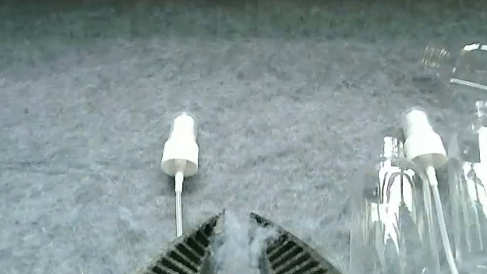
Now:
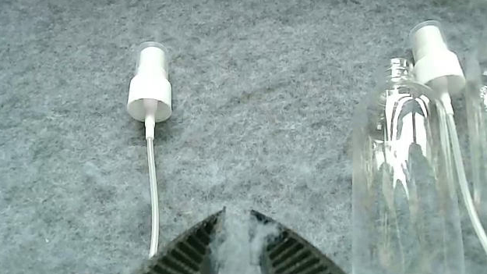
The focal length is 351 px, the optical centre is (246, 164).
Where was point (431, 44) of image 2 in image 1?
[418, 125]
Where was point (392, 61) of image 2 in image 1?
[385, 139]
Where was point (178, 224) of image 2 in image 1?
hidden
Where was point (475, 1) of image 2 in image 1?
[457, 91]
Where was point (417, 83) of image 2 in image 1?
[405, 158]
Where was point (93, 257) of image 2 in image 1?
out of view
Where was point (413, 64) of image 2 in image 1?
[403, 141]
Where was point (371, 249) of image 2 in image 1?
out of view
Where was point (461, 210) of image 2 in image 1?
[444, 267]
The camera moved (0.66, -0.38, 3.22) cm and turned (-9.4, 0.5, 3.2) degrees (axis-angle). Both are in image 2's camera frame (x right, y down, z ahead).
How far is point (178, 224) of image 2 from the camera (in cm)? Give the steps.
Match in image 1: hidden, so can't triangulate
Estimated depth ≈ 17.5 cm
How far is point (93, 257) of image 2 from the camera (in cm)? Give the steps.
Match in image 1: out of view, so can't triangulate
Estimated depth ≈ 17.0 cm
